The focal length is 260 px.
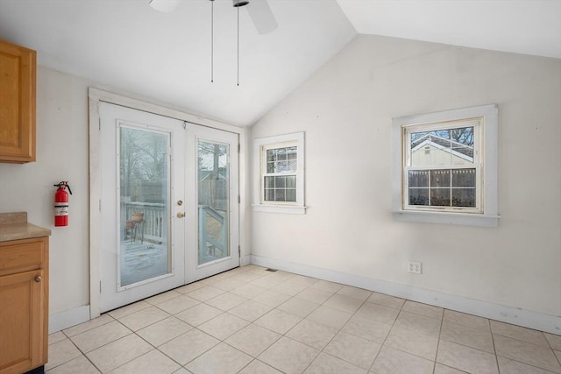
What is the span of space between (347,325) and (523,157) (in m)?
2.34

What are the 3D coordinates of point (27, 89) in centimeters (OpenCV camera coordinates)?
(-191, -74, 200)

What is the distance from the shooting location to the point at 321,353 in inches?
84.0

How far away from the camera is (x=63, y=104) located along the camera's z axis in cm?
249

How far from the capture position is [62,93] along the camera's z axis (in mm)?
2484

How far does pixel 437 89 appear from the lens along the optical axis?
2.96m

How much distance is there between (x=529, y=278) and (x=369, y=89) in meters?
2.61

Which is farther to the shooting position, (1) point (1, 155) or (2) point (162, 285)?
(2) point (162, 285)

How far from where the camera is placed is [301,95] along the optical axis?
3.99m

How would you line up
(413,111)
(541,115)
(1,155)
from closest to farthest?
(1,155), (541,115), (413,111)

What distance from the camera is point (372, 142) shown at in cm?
337

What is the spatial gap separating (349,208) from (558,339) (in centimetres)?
222

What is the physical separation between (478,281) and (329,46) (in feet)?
10.6

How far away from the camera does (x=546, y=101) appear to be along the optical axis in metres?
2.45

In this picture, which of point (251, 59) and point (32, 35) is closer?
point (32, 35)

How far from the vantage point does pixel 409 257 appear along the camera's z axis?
3.13 m

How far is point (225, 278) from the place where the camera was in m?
3.83

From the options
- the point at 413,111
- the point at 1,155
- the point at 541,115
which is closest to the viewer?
the point at 1,155

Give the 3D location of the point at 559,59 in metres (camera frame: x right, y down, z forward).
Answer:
(2.52, -1.15, 2.39)

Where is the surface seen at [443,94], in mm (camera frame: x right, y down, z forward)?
(1800, -1029, 2930)

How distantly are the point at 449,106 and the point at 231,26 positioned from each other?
2468 mm

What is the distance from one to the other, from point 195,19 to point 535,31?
2872 millimetres

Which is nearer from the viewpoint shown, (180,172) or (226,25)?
(226,25)
